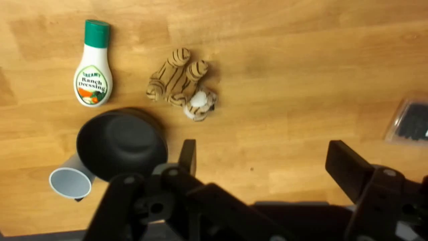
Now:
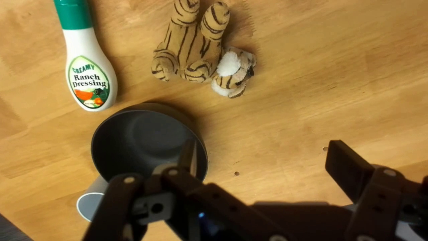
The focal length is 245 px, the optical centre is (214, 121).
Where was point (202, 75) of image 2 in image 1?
[180, 104]
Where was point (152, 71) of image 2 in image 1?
[146, 93]
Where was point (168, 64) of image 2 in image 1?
[159, 90]
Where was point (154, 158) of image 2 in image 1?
[123, 151]
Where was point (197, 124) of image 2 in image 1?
[164, 132]
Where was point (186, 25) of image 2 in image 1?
[177, 67]
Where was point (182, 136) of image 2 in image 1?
[150, 139]
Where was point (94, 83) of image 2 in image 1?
[96, 86]
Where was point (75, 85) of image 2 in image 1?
[80, 84]
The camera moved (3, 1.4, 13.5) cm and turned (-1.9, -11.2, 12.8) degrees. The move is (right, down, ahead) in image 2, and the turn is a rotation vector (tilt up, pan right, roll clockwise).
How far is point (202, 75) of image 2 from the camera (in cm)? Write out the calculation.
Same point in image 1: (180, 104)
Lens distortion: small
Corrected for the turn = (180, 104) rotated by (1.9, 11.2, -12.8) degrees = (224, 99)
Disparity in y = 99 - 75 = 24 px
Pixels from centre = 99 - 121 = -22 px
Depth = (focal length × move down - pixels from centre × move ahead) / disparity = (245 × 1.4 - (-22) × 13.5) / 24 = (343 - (-297)) / 24 = 640 / 24 = 26.7 cm
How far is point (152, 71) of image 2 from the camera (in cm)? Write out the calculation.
Same point in image 1: (146, 93)
Lens distortion: small
Corrected for the turn = (146, 93) rotated by (1.9, 11.2, -12.8) degrees = (190, 96)
Disparity in x = 190 - 152 = 38 px
Pixels from centre = 190 - 214 = -24 px
Depth = (focal length × move right - pixels from centre × move ahead) / disparity = (245 × 3 - (-24) × 13.5) / 38 = (735 - (-324)) / 38 = 1059 / 38 = 27.9 cm
